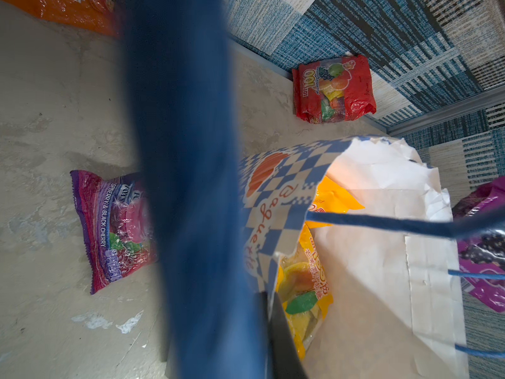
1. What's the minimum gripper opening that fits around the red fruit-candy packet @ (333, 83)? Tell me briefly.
Around 0.171 m, I'd say.
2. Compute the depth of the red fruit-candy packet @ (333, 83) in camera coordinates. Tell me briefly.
Looks like 0.466 m.
